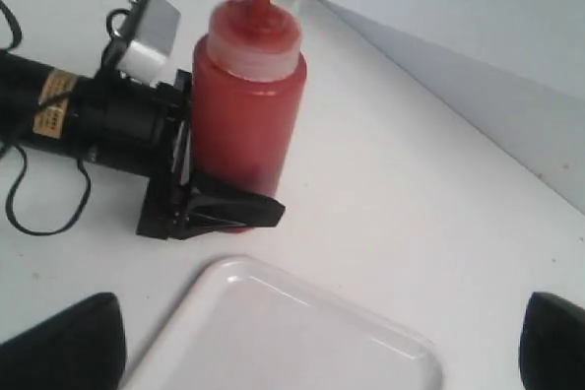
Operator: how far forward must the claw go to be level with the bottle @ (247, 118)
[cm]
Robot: About 19.1 centimeters.
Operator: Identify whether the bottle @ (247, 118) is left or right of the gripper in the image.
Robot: Left.
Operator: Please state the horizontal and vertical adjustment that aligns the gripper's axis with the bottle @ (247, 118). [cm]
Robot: Left 3.9 centimeters, up 2.7 centimeters.
